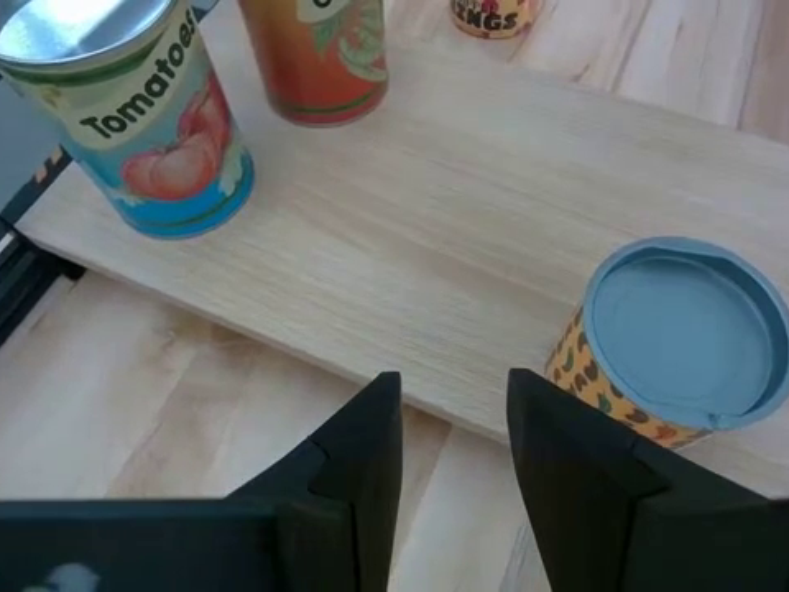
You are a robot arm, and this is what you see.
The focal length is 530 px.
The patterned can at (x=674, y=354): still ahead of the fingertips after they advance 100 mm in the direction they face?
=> No
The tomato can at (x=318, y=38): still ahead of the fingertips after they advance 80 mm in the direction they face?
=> Yes
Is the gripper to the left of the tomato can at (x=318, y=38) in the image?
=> No
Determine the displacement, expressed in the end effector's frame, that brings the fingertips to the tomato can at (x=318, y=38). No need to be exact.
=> 2 in left, then 3 in up, then 7 in forward
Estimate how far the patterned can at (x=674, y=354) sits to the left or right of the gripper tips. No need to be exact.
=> 3 in right
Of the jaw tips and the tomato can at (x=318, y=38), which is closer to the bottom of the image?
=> The jaw tips
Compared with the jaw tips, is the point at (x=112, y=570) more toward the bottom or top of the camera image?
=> Bottom
